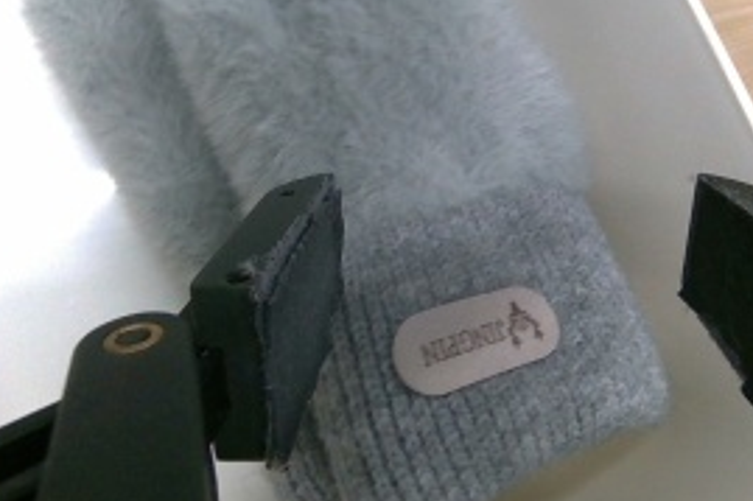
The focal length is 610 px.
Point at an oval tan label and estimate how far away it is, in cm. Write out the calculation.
Location: (480, 337)
Edges: (395, 365), (552, 313)
Size in the image = √((552 − 395)² + (365 − 313)²) = 165 px
Physical size ≈ 3.6 cm
Depth = focal length × physical size ÷ size in the image = 610 × 3.6 ÷ 165 = 13.3 cm
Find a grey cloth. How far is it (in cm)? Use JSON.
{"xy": [356, 65], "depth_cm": 14.0}
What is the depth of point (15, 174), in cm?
16.1
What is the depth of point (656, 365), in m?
0.137
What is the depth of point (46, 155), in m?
0.165
